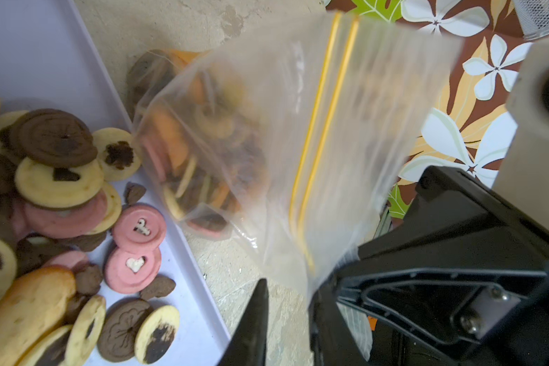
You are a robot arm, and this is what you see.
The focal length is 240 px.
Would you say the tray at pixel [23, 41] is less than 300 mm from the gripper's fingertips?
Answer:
Yes
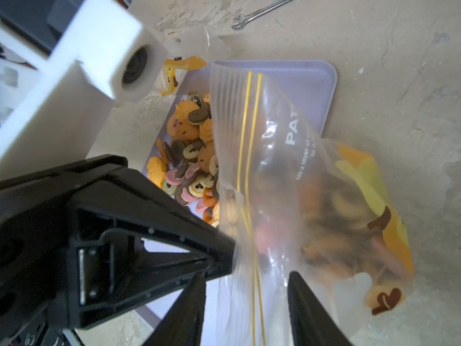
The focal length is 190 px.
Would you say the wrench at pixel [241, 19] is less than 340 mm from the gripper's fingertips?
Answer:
No
